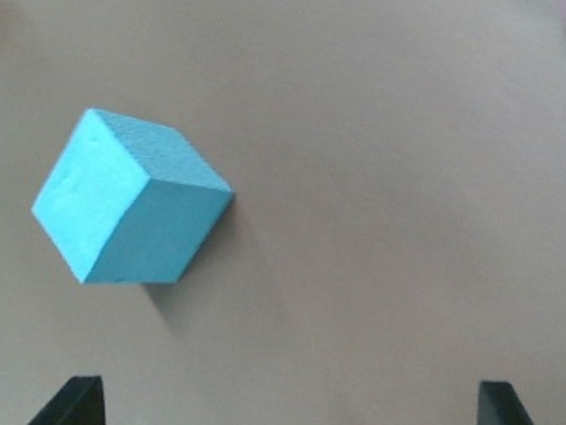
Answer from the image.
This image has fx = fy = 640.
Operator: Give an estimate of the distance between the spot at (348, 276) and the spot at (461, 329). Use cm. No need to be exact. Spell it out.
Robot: six centimetres
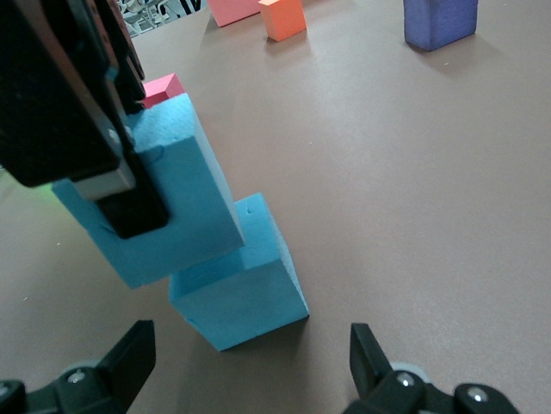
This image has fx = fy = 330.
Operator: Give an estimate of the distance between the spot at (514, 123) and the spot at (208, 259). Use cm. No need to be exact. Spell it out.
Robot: twenty-seven centimetres
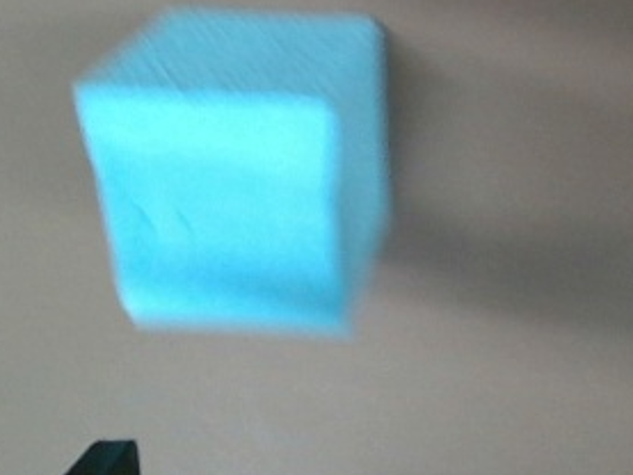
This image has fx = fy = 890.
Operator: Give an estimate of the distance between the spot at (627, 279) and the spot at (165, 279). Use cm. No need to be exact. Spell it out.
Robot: fourteen centimetres
